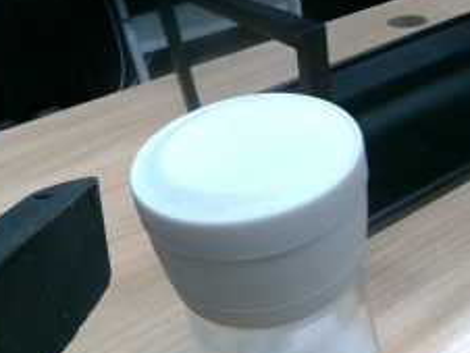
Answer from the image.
The distance between the lens and the white screw lid at x=248, y=173 is 101mm.
The physical width of the white screw lid at x=248, y=173 comes out to 51mm.
